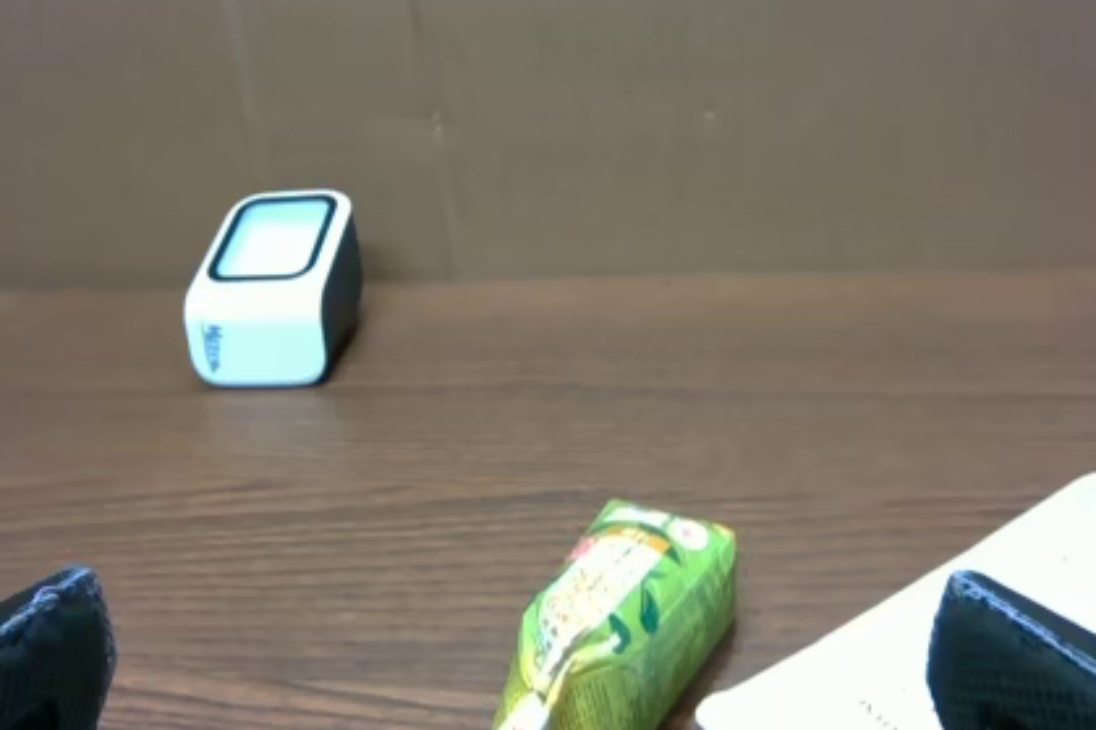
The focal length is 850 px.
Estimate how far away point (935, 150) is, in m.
0.555
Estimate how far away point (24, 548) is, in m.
0.411
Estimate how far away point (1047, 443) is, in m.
0.404
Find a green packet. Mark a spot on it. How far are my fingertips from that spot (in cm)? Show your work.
Where the fingertips would meet: at (513, 616), depth ≈ 9.5 cm
Green packet: at (623, 621), depth ≈ 26.3 cm
Forward = object depth - fingertip depth = 26.3 - 9.5 = 16.8 cm
Right of the fingertips ≈ 3.4 cm
Down from the fingertips ≈ 6.3 cm
Total distance = sqrt(forward^2 + right^2 + down^2) = sqrt(16.8^2 + 3.4^2 + 6.3^2) = 18.3 cm
